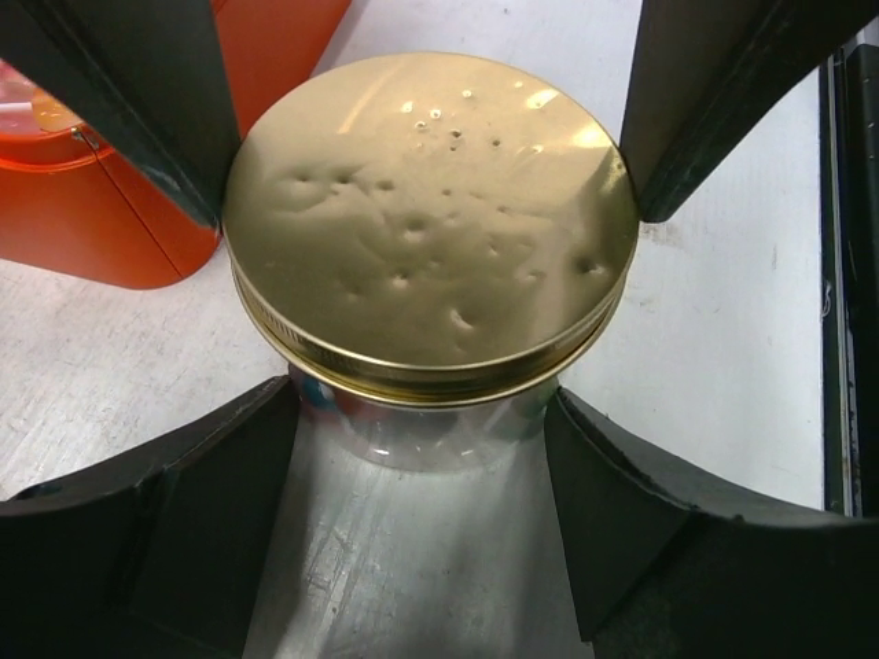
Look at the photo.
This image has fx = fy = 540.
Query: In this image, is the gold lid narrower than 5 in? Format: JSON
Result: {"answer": true}
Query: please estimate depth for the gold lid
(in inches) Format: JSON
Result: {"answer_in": 4.0}
